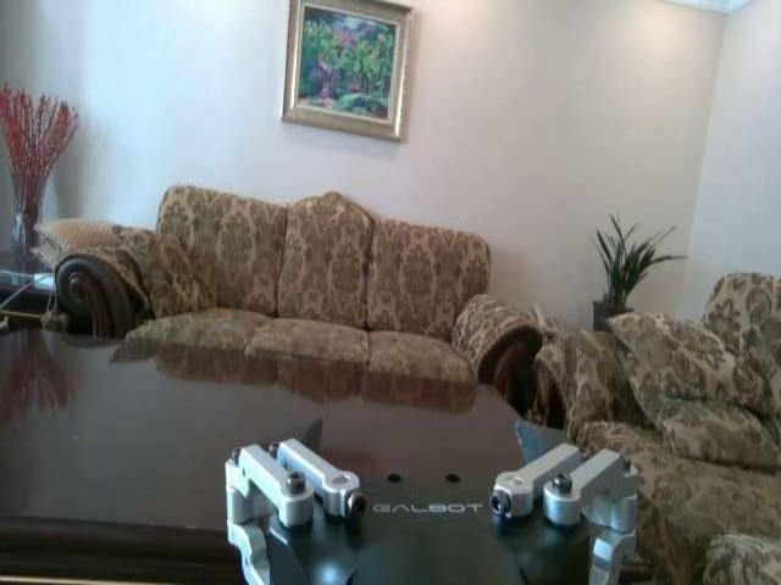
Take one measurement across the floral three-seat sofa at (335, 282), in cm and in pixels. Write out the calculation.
True size ≈ 260.0 cm
Endpoints: (44, 236), (524, 313)
Size in pixels = √((524 − 44)² + (313 − 236)²) = 486 px
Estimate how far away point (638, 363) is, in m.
1.58
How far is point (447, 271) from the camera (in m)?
2.50
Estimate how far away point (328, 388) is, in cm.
132.0
